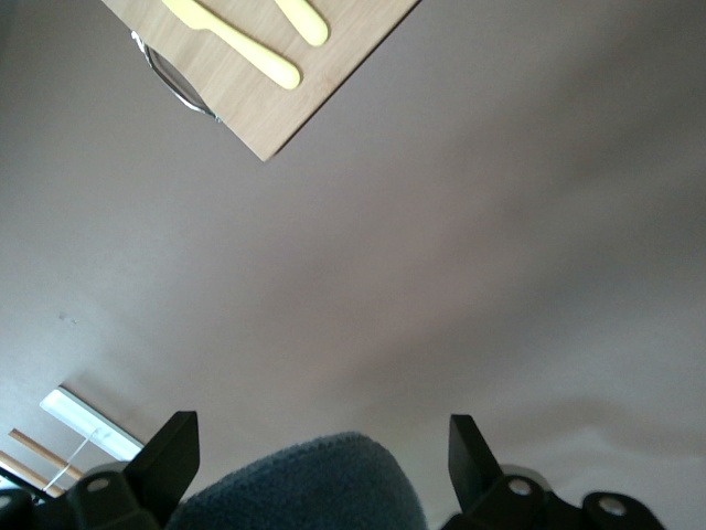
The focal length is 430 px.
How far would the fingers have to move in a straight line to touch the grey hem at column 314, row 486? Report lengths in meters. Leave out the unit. 0.024
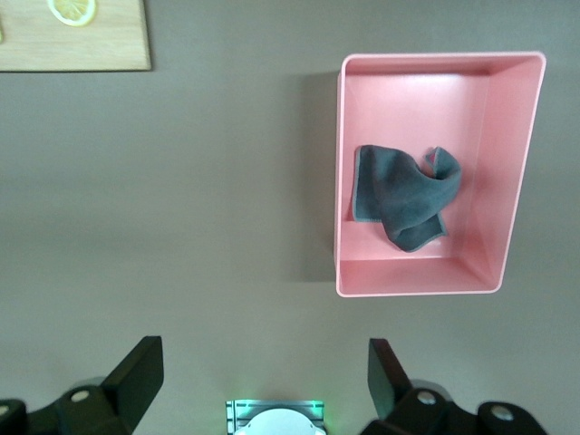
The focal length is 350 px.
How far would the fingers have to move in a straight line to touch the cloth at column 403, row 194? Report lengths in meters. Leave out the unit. 0.406
